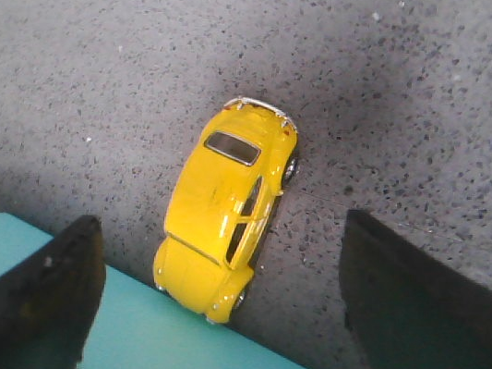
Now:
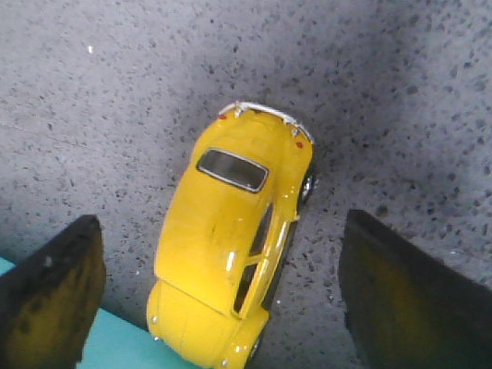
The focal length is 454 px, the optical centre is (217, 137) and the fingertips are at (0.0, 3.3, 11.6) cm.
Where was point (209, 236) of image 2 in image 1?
[210, 198]
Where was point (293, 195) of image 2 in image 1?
[278, 173]
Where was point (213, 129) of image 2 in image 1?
[219, 117]
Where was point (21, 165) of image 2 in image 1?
[51, 143]
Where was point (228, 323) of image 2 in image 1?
[220, 271]
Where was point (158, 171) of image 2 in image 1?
[169, 153]
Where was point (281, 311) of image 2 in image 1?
[263, 271]
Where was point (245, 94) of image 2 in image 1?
[246, 92]
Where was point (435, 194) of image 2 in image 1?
[389, 178]
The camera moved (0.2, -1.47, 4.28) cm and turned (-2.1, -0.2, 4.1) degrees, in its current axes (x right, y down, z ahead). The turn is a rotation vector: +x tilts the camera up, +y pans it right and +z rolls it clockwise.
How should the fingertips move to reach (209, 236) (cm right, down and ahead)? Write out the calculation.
In image 1: (210, 198)
Lens distortion: small
With the camera's turn undone = (210, 198) rotated by (2.1, 0.2, -4.1) degrees = (215, 181)
Parallax in y = 181 − 236 = -55 px
Pixels from centre = 181 − 137 = 44 px
Depth = (focal length × move down − pixels from centre × move ahead) / parallax = (454 × (-1.47) − 44 × 4.28) / (-55) = (-667.38 − 188.32) / (-55) = -855.7 / (-55) = 15.6 cm
Right of the camera = (x − centre x) × depth / focal length = (209 − 217) × 15.6 / 454 = -0.3 cm
Down from the camera = (y − centre y) × depth / focal length = (236 − 137) × 15.6 / 454 = 3.4 cm
From the fingertips = (right, down, depth) − fingertips = (-0.3, 3.4, 15.6) − (0.0, 3.3, 11.6) = (-0.3, 0.1, 4.0) cm
Between the fingers? no
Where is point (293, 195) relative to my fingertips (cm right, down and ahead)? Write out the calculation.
In image 1: (278, 173)
Lens distortion: small
With the camera's turn undone = (278, 173) rotated by (2.1, 0.2, -4.1) degrees = (281, 152)
Parallax in y = 152 − 195 = -43 px
Pixels from centre = 152 − 137 = 15 px
Depth = (focal length × move down − pixels from centre × move ahead) / parallax = (454 × (-1.47) − 15 × 4.28) / (-43) = (-667.38 − 64.2) / (-43) = -731.58 / (-43) = 17.0 cm
Right of the camera = (x − centre x) × depth / focal length = (293 − 217) × 17.0 / 454 = 2.8 cm
Down from the camera = (y − centre y) × depth / focal length = (195 − 137) × 17.0 / 454 = 2.2 cm
From the fingertips = (right, down, depth) − fingertips = (2.8, 2.2, 17.0) − (0.0, 3.3, 11.6) = (2.8, -1.1, 5.4) cm
Between the fingers? no
